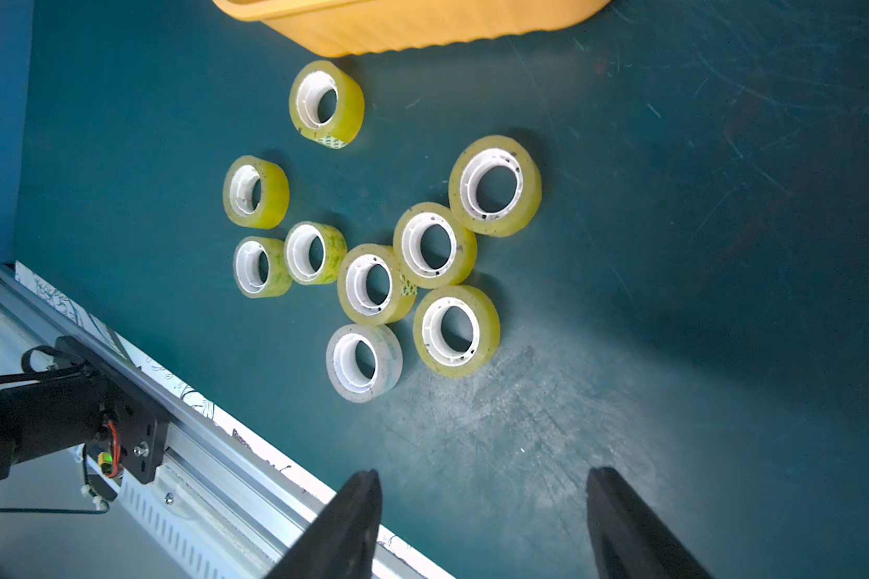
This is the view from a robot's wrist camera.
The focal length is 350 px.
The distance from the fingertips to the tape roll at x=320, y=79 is 25.7 cm.
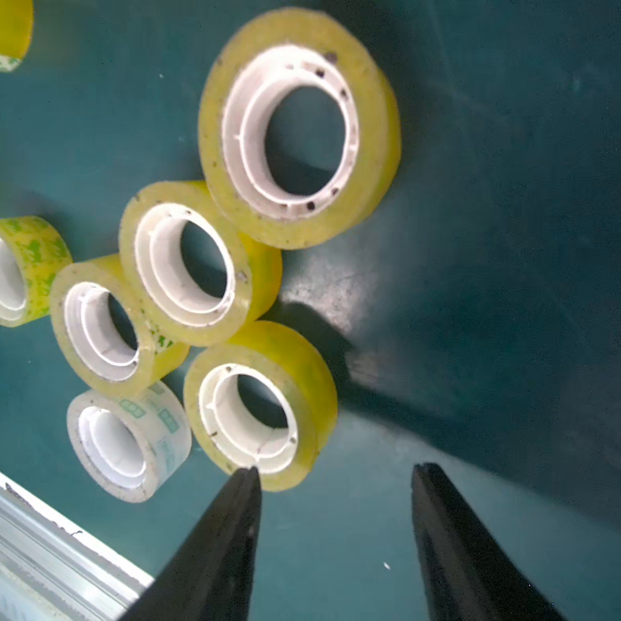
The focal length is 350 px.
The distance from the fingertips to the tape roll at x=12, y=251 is 13.9 cm.
